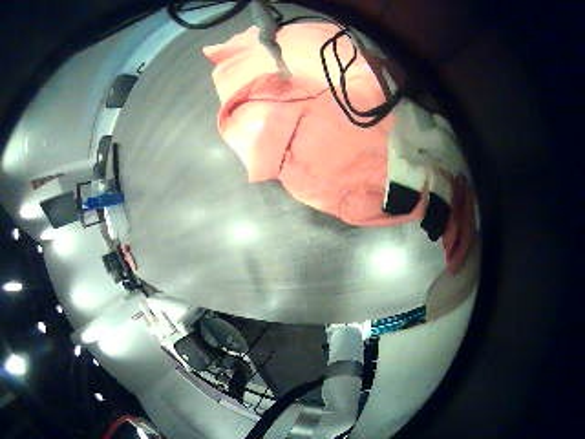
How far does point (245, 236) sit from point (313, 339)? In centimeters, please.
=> approx 162.9 cm
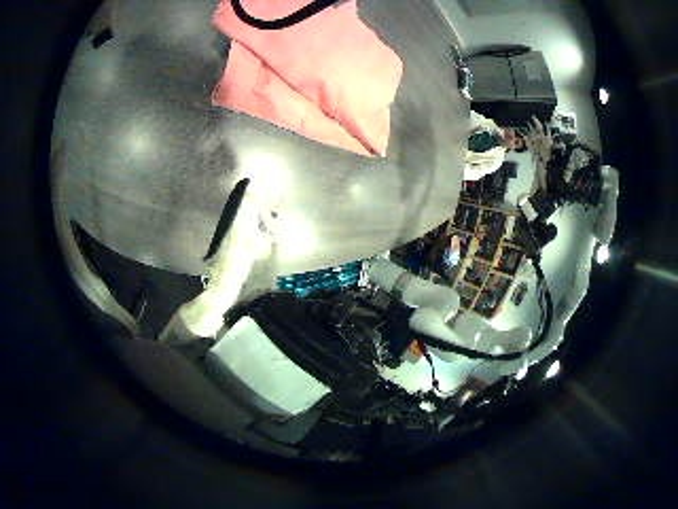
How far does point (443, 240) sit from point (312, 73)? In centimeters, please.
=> approx 195.6 cm
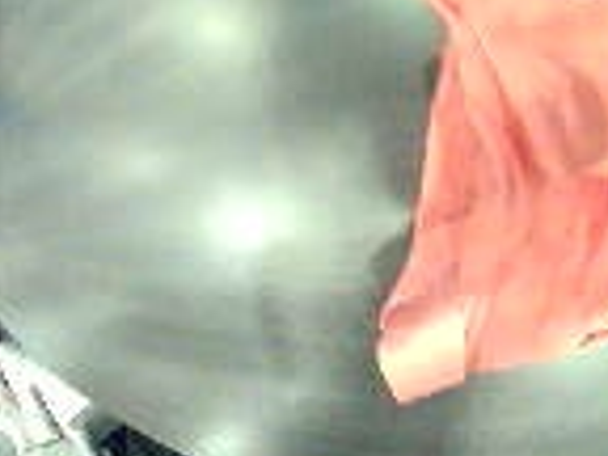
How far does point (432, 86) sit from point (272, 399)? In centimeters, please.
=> approx 29.1 cm
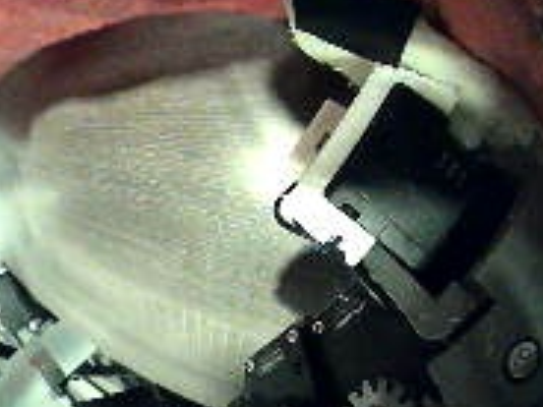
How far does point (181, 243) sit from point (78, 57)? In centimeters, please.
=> approx 13.3 cm
